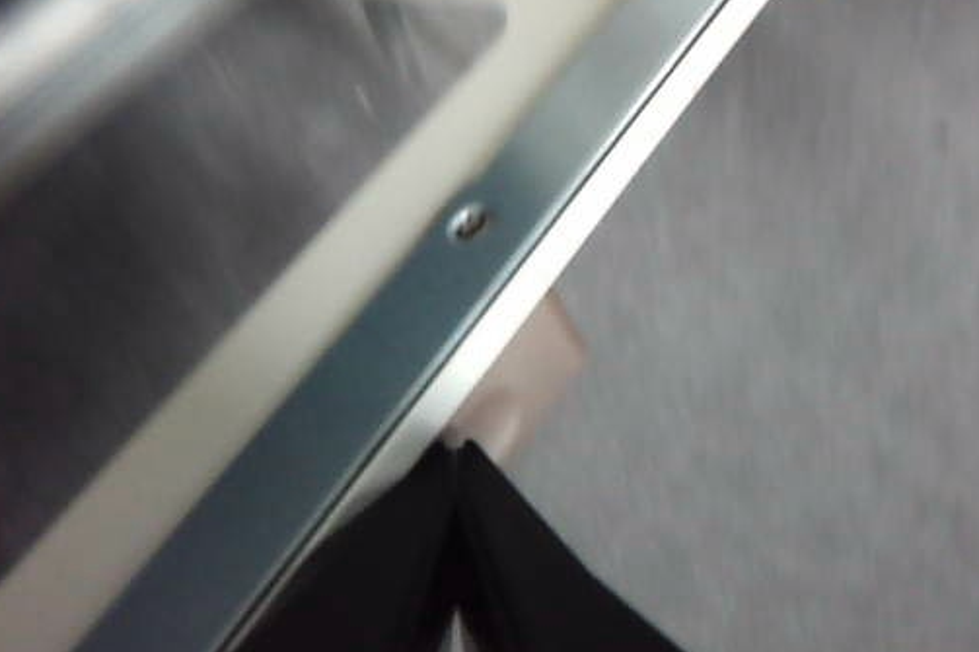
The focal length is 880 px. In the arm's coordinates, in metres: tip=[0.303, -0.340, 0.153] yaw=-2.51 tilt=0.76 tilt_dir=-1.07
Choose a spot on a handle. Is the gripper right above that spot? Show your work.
Handle: pixel (530, 372)
Spot straight below the gripper: (402, 542)
Gap right in the image ~ 0.009 m
Gap up in the image ~ 0.013 m
Image right, in the arm's axes = (cos(yaw), sin(yaw)) = (cos(-2.51), sin(-2.51)) = (-0.807, -0.590)
Image up, in the arm's axes = (-sin(yaw), cos(yaw)) = (0.590, -0.807)
Move = gap right * image right + gap up * image up = 0.009 * (-0.807, -0.590) + 0.013 * (0.590, -0.807) = (0.000, -0.016) m
Goal = tip + move = (0.303, -0.340) + (0.000, -0.016) = (0.303, -0.356) m
Distance to move = sqrt(0.000**2 + (-0.016)**2) = 0.016 m
Lined up (within 0.02 m)? 0.016 < 0.02, so yes
